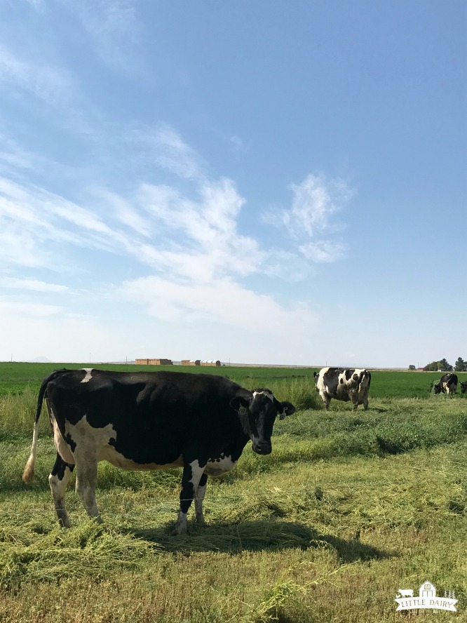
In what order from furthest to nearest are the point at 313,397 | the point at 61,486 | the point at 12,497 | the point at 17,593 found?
the point at 313,397, the point at 12,497, the point at 61,486, the point at 17,593

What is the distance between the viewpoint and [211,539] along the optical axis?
6723 mm

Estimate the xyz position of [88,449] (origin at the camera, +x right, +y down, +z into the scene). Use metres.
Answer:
(-2.06, 1.96, 7.09)

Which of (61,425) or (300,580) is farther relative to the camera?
(61,425)

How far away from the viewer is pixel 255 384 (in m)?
25.6

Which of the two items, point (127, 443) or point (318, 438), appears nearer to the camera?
point (127, 443)

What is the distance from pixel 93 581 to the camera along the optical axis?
5.23 m

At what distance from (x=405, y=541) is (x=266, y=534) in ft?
6.13

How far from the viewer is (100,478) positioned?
32.7 feet

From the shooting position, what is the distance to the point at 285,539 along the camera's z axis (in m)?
6.74

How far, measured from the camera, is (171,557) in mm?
5926

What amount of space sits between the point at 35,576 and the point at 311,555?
3.20m

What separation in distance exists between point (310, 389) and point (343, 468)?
42.4ft

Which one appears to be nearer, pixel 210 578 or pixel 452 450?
pixel 210 578

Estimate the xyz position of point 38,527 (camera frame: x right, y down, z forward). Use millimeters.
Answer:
(-2601, 2892, 6684)

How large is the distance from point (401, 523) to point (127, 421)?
4.32 meters

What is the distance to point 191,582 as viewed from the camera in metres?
5.22

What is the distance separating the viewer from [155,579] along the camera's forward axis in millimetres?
5258

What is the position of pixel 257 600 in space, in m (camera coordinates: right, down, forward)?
(0.23, 2.70, 4.68)

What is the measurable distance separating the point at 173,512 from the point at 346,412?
14.9m

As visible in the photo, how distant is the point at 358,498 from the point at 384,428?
795cm

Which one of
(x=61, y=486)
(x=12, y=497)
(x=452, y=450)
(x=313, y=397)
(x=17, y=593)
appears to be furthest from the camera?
(x=313, y=397)

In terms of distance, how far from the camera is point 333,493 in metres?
8.87
